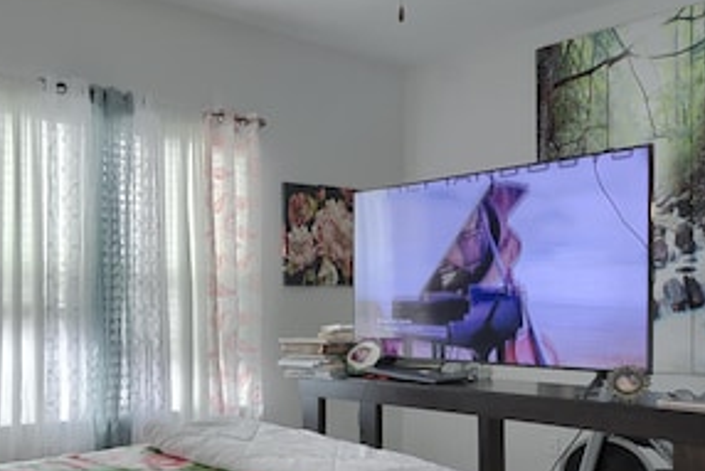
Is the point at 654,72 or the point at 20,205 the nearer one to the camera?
the point at 20,205

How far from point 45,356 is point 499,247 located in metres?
1.94

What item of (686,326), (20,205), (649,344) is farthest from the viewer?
(686,326)

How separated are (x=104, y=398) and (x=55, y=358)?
301mm

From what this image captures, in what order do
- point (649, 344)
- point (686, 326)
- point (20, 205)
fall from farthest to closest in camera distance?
point (686, 326) > point (20, 205) > point (649, 344)

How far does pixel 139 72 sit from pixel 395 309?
1761 millimetres

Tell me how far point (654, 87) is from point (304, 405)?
2491 millimetres

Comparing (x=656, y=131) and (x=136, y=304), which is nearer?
(x=136, y=304)

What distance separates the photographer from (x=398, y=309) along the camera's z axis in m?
3.04

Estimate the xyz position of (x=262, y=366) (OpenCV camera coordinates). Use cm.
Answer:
(-51, 73, 402)

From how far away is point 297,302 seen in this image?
170 inches

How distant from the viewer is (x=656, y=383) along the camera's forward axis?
13.4 feet

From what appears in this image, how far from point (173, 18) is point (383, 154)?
173 cm

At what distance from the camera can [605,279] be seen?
8.32 feet

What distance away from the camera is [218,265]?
3.83m

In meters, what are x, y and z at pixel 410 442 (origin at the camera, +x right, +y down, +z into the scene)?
(0.35, 1.37, 4.86)

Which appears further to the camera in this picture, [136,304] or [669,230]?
[669,230]

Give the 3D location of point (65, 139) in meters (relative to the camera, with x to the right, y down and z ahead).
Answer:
(-1.33, -0.45, 3.25)

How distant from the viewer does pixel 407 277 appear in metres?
3.03

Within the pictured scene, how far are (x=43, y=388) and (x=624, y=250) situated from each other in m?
2.32

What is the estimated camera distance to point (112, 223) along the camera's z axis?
3.33 m

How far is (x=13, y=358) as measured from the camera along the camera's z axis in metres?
2.93

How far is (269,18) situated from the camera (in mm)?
4135
